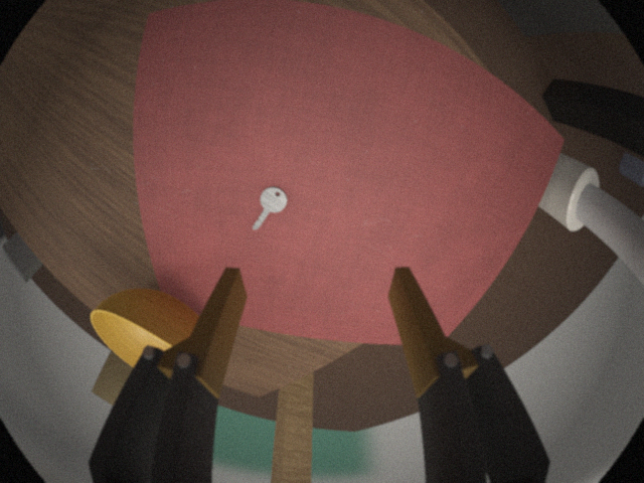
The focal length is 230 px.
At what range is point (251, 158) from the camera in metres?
0.158

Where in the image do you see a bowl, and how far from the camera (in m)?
(145, 315), 0.163 m

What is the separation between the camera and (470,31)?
56.0cm

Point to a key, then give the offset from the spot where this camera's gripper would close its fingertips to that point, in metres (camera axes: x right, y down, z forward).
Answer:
(271, 203), offset (-0.038, -0.049, 0.074)

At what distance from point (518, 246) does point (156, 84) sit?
1.894 meters

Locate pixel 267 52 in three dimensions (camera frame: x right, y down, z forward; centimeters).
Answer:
(-3.7, -12.9, 11.5)

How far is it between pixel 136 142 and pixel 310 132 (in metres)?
0.157

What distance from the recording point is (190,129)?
5.59 inches

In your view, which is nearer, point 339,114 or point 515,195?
point 339,114

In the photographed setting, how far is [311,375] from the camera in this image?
1462 mm

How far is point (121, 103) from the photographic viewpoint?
0.119 m

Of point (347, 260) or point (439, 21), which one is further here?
point (347, 260)

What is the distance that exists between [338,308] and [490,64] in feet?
4.164

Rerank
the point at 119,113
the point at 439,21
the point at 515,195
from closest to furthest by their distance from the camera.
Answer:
1. the point at 439,21
2. the point at 119,113
3. the point at 515,195

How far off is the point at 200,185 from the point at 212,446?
179 millimetres

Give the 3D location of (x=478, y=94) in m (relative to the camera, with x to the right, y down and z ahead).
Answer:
(0.123, -0.116, 0.123)

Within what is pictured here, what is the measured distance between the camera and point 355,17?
10.0 centimetres

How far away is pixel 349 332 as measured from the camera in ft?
0.900

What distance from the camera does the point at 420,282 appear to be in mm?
227
